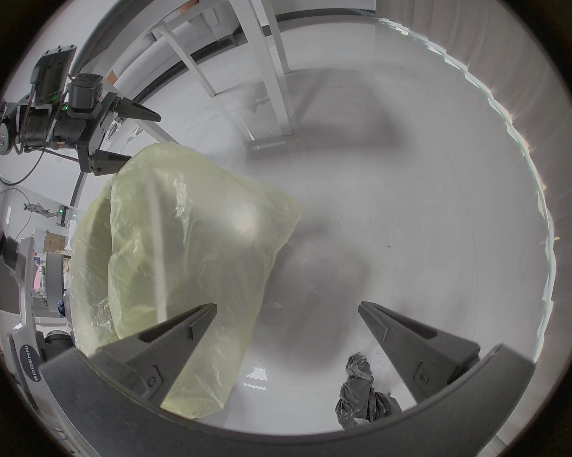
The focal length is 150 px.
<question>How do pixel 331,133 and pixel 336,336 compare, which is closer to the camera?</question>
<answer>Should be pixel 336,336.</answer>
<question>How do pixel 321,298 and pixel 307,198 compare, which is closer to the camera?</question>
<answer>Should be pixel 321,298.</answer>
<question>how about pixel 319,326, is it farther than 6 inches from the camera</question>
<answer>yes</answer>
